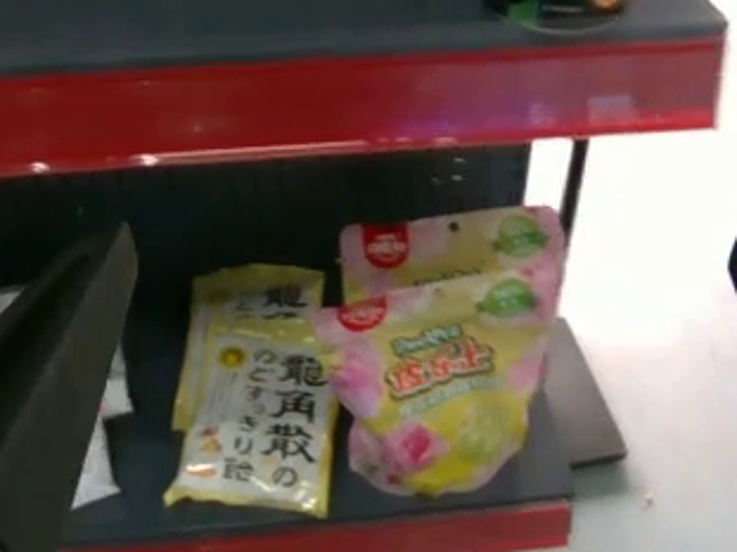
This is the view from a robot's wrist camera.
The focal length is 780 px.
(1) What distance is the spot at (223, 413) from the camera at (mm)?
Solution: About 684 mm.
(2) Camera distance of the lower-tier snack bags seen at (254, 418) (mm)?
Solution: About 684 mm.
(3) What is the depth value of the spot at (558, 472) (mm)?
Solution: About 679 mm.
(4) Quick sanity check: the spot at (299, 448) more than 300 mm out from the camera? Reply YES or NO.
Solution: YES.
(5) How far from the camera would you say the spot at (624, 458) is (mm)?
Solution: About 1280 mm.
